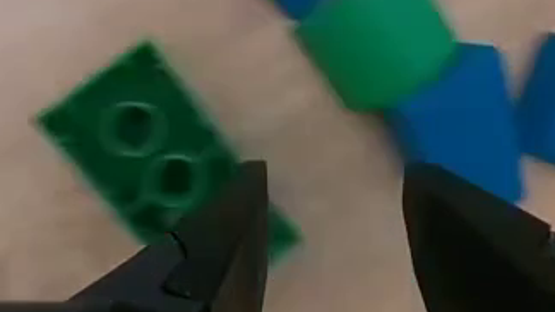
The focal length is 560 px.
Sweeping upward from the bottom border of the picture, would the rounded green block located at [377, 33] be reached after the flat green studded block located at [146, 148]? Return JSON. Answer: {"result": "yes"}
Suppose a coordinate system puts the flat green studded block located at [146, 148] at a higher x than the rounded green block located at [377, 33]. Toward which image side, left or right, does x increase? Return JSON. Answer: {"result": "left"}
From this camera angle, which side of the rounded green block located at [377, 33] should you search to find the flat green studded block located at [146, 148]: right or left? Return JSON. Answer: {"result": "left"}
